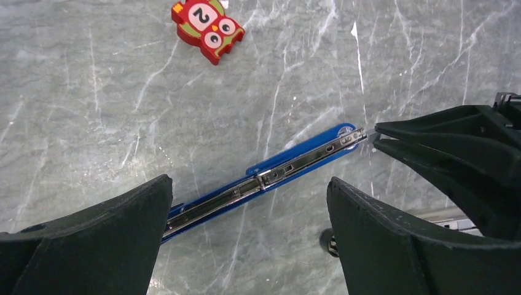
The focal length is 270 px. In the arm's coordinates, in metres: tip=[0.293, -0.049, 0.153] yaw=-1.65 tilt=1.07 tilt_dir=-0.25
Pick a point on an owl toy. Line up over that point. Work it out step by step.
Owl toy: at (209, 30)
Where the gripper would land: (213, 185)
Error right in the picture ≈ -0.016 m
Error up in the picture ≈ 0.161 m
Picture right, in the arm's axes = (cos(yaw), sin(yaw)) = (cos(-1.65), sin(-1.65)) = (-0.079, -0.997)
Picture up, in the arm's axes = (-sin(yaw), cos(yaw)) = (0.997, -0.079)
Move = error right × picture right + error up × picture up = -0.016 × (-0.079, -0.997) + 0.161 × (0.997, -0.079) = (0.162, 0.003) m
Target = tip + move = (0.293, -0.049) + (0.162, 0.003) = (0.455, -0.046) m
Distance to move = √(0.162² + 0.003²) = 0.162 m
Lined up already (within 0.02 m)? 0.162 ≥ 0.02, so no
